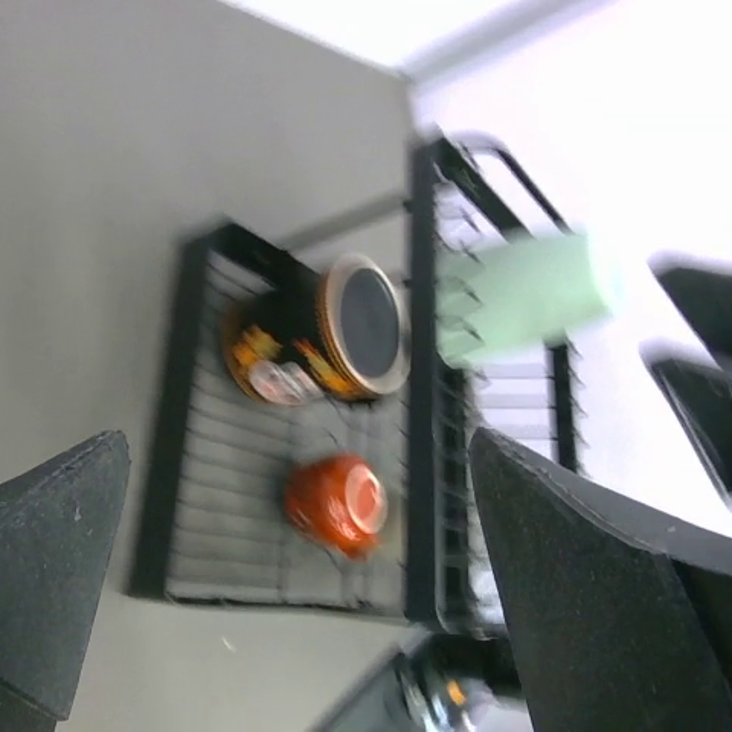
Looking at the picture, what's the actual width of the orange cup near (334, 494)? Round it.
9 cm
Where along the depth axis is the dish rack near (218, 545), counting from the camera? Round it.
47 cm
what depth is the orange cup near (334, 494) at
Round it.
49 cm
